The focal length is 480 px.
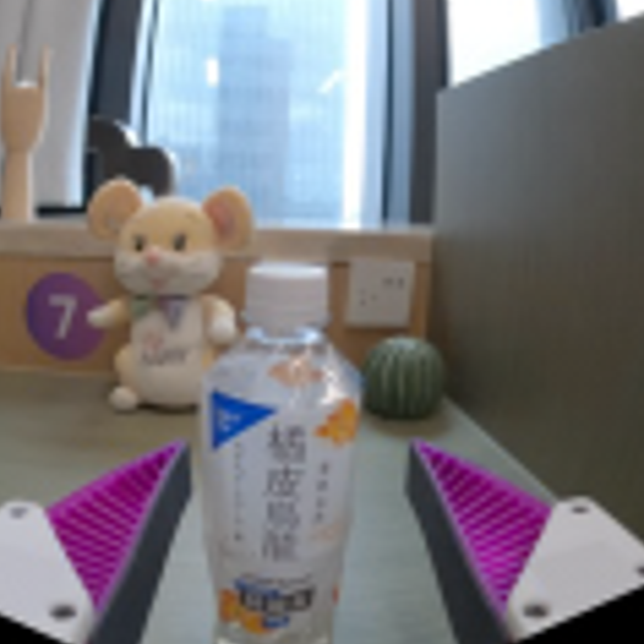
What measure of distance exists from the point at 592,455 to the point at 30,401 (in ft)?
1.932

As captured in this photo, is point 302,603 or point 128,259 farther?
point 128,259

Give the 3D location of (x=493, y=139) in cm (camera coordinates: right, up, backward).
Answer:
(18.9, 19.1, -46.4)

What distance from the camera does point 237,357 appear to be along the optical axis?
177 mm

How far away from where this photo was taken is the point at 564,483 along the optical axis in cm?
37.2

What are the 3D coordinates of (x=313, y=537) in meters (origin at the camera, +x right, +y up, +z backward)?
(-0.002, -0.086, -0.177)

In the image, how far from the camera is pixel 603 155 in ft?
0.997

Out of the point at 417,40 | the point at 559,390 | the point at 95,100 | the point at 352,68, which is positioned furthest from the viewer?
the point at 352,68

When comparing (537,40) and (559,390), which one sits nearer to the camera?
(559,390)

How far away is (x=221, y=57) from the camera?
107.7 cm

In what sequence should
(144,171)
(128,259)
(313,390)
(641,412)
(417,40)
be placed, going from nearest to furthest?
1. (313,390)
2. (641,412)
3. (128,259)
4. (144,171)
5. (417,40)

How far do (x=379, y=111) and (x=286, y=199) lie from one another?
1.202 ft

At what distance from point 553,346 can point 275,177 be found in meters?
0.966

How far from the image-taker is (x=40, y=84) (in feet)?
1.869

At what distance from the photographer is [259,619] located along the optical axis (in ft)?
0.613

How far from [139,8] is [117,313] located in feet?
2.728

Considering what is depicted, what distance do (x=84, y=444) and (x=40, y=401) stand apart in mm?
123

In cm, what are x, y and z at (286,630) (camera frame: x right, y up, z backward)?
(-1.4, -14.8, -19.1)

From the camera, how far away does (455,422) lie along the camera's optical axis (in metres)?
0.549

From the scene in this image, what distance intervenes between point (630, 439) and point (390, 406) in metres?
0.296

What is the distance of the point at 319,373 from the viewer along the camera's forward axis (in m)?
0.172

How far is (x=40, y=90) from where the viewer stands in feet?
1.868
